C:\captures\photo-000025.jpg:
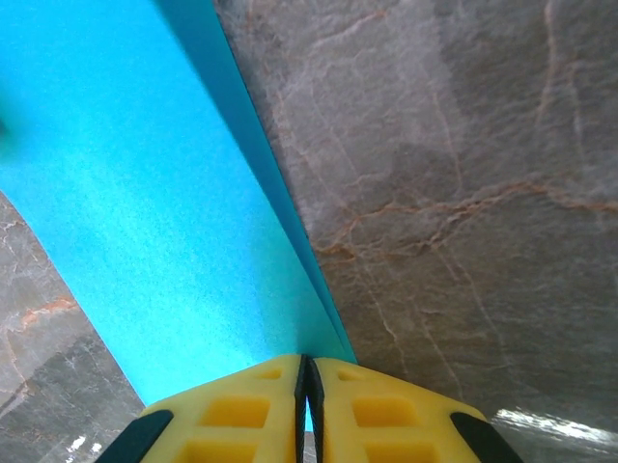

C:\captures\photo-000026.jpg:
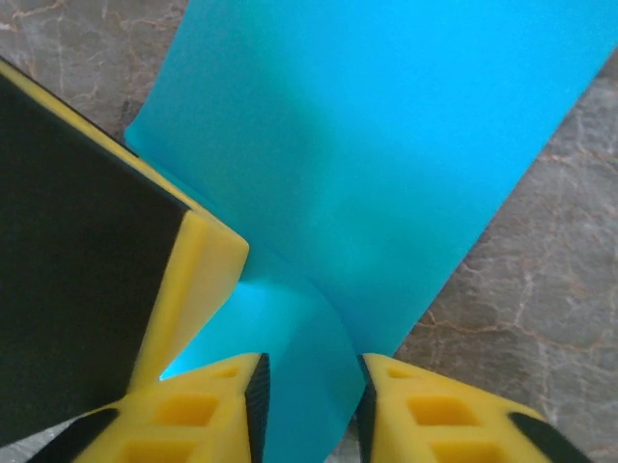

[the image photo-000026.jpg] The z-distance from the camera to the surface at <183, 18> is 103 mm.
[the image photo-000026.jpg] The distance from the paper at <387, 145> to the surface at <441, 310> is 42 mm.
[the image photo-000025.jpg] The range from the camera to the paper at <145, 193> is 91 mm.
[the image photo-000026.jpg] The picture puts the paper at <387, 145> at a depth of 89 mm.
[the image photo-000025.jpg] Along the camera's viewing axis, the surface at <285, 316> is 87 mm out.
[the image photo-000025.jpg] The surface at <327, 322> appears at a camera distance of 82 mm.
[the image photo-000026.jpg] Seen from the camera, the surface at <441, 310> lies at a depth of 89 mm.
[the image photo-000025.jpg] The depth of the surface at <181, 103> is 74 mm.
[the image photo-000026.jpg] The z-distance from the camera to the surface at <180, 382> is 74 mm.
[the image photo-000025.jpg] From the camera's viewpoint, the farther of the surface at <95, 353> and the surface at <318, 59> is the surface at <95, 353>.
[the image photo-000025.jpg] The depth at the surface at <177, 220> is 90 mm.
